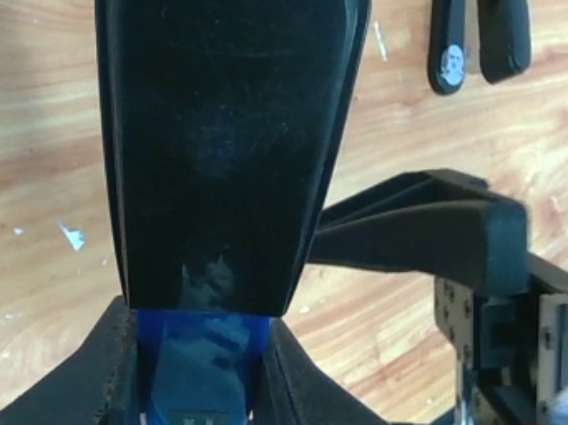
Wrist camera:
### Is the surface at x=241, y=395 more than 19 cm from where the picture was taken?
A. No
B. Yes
A

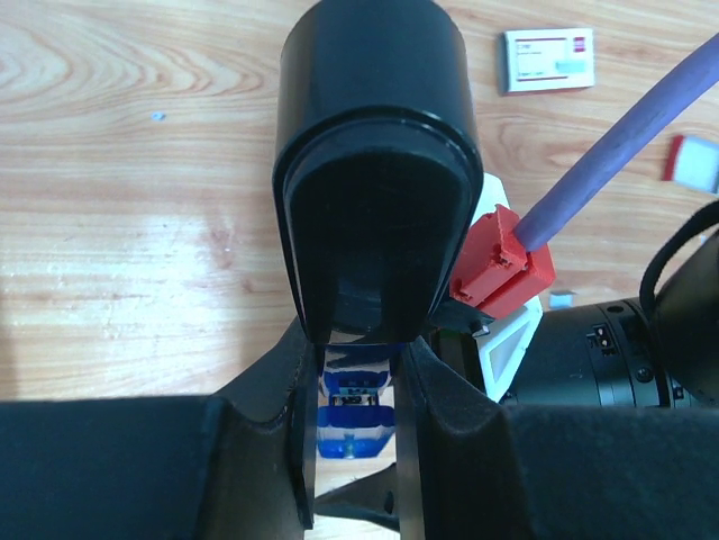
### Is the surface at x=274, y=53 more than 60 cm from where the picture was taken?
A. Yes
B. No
B

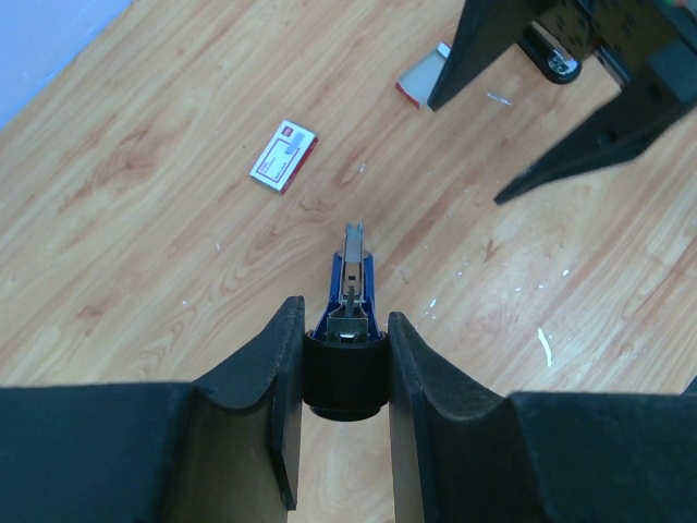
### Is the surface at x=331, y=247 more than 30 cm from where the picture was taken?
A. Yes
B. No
A

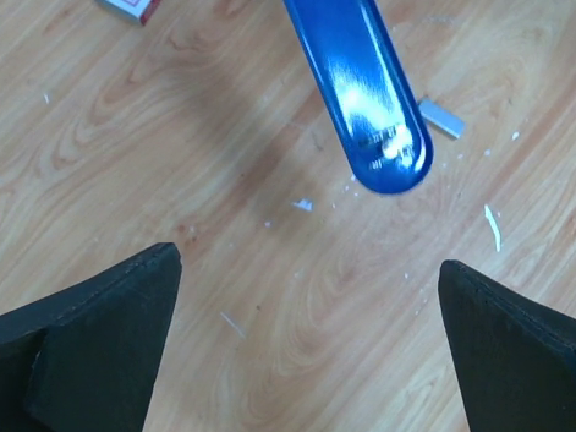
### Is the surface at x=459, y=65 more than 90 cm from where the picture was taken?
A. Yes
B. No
B

